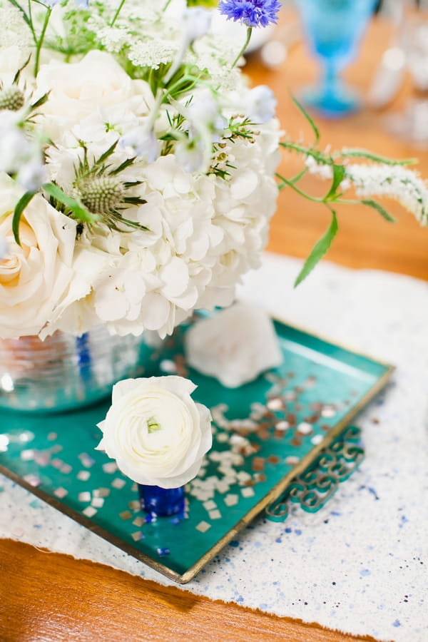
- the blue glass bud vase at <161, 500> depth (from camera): 0.58 meters
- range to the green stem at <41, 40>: 0.52 meters
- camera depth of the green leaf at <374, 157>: 0.59 meters
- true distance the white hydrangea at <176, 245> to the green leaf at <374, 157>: 0.14 meters
